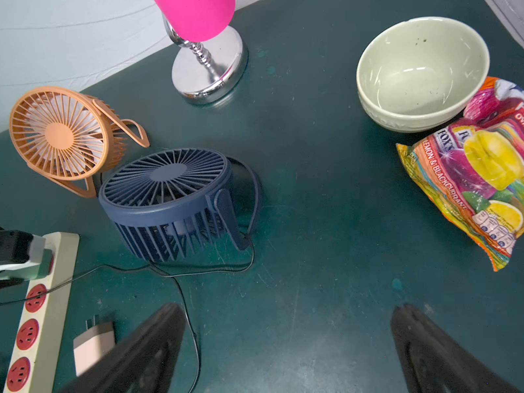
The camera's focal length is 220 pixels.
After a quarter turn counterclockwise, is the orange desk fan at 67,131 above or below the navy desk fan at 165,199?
Below

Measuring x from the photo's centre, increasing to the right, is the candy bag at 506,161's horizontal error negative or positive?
Positive

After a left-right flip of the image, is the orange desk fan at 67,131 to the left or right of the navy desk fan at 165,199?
Right

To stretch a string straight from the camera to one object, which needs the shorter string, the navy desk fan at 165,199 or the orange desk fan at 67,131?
The navy desk fan

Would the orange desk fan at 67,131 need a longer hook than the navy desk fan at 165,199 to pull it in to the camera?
Yes

